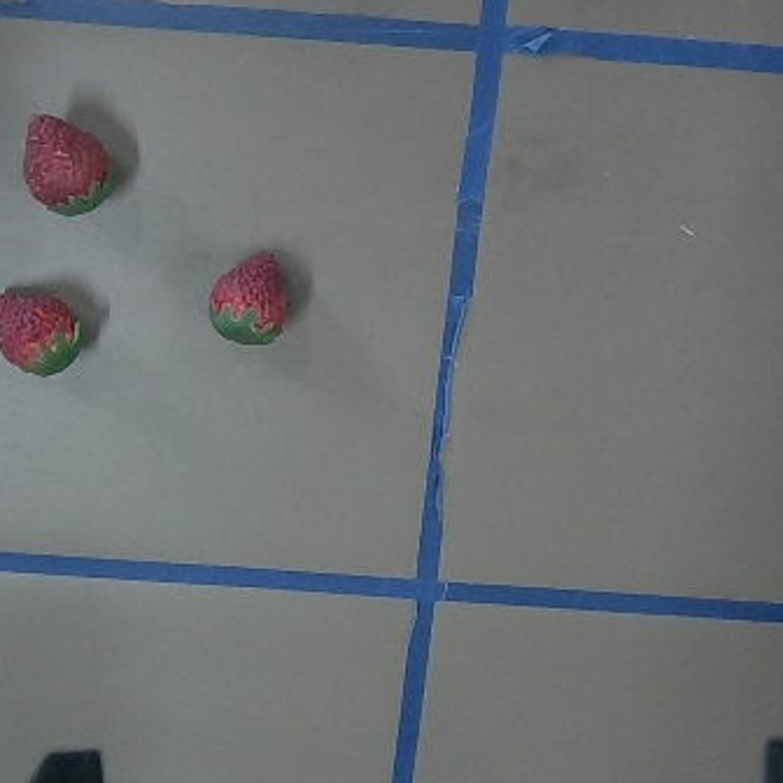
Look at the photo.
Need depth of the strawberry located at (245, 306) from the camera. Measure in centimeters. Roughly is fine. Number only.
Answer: 41
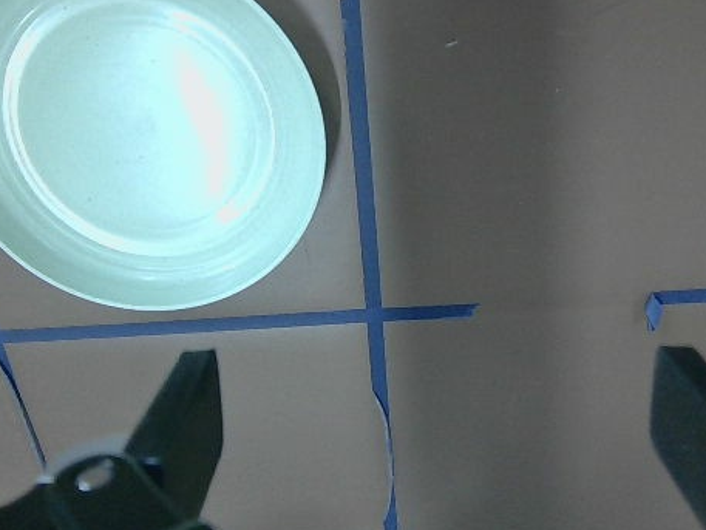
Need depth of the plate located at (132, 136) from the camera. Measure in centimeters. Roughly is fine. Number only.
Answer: 39
